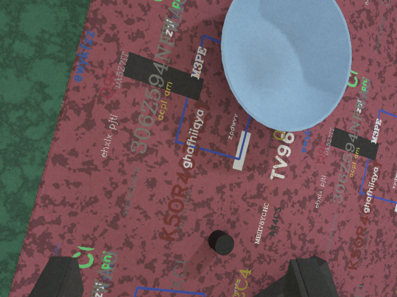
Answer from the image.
> Is it the case that the spot at (131, 71) is closer to the camera than the bowl seen at (287, 60)?
yes
> Range to the cap seen at (220, 243), in inches? Reply in plain English.
The cap seen at (220, 243) sits about 12.9 inches away.
> Compute the depth of the spot at (54, 213) in camera coordinates. [inches] Reply in plain English.
Around 11.2 inches.
> Depth of the spot at (193, 162) from the viewer, in inches? Reply in plain English.
That's 13.0 inches.
> Can you tell if the spot at (229, 128) is more than 20 inches away from the camera?
no
